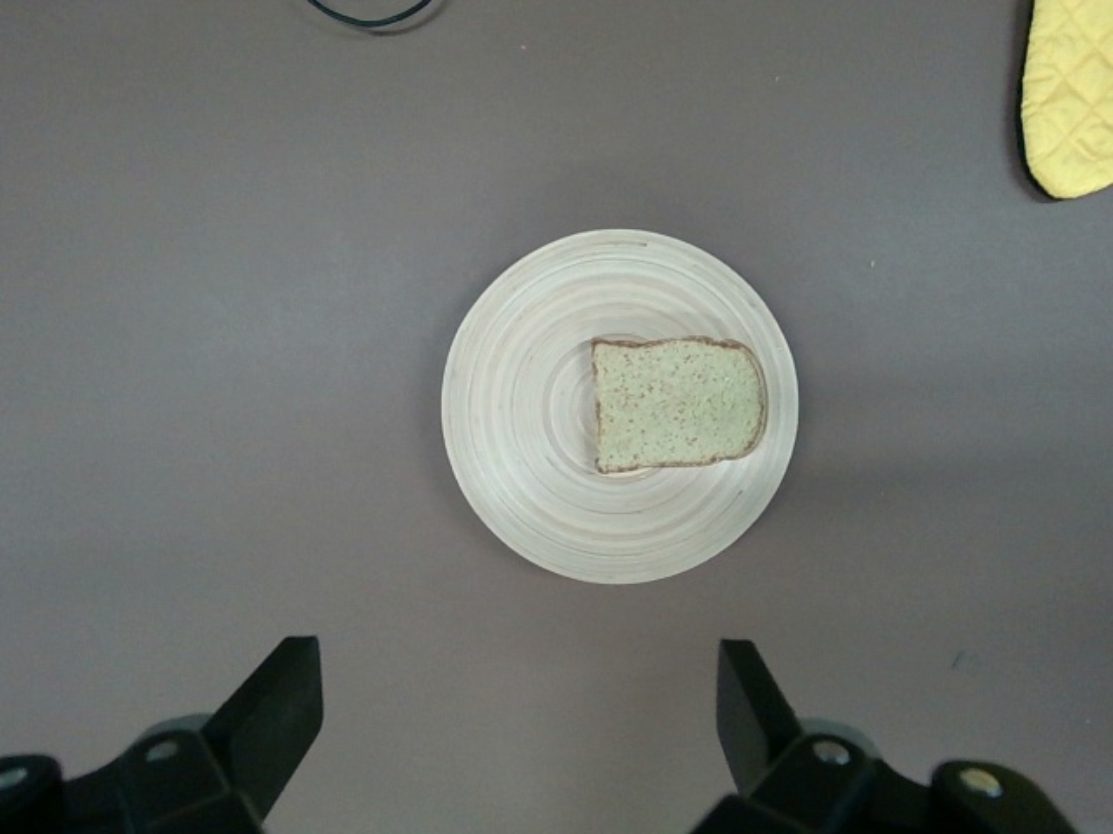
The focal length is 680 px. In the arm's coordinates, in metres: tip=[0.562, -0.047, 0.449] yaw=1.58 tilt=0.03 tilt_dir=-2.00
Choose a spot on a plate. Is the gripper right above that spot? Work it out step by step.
Plate: at (515, 395)
Going straight down, the gripper lands at: (565, 456)
Offset right in the image ≈ -0.042 m
Offset up in the image ≈ 0.055 m
Image right, in the arm's axes = (cos(yaw), sin(yaw)) = (cos(1.58), sin(1.58)) = (-0.009, 1.000)
Image up, in the arm's axes = (-sin(yaw), cos(yaw)) = (-1.000, -0.009)
Move = offset right * image right + offset up * image up = -0.042 * (-0.009, 1.000) + 0.055 * (-1.000, -0.009) = (-0.055, -0.042) m
Goal = tip + move = (0.562, -0.047) + (-0.055, -0.042) = (0.507, -0.089) m
Length of the move = sqrt((-0.055)^2 + (-0.042)^2) = 0.069 m
Lined up (within 0.02 m)? 0.069 >= 0.02, so no
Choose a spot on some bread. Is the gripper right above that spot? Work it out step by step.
Bread: at (679, 400)
Going straight down, the gripper lands at: (565, 456)
Offset right in the image ≈ 0.099 m
Offset up in the image ≈ 0.049 m
Image right, in the arm's axes = (cos(yaw), sin(yaw)) = (cos(1.58), sin(1.58)) = (-0.009, 1.000)
Image up, in the arm's axes = (-sin(yaw), cos(yaw)) = (-1.000, -0.009)
Move = offset right * image right + offset up * image up = 0.099 * (-0.009, 1.000) + 0.049 * (-1.000, -0.009) = (-0.050, 0.099) m
Goal = tip + move = (0.562, -0.047) + (-0.050, 0.099) = (0.512, 0.052) m
Length of the move = sqrt((-0.050)^2 + 0.099^2) = 0.111 m
Lined up (within 0.02 m)? 0.111 >= 0.02, so no
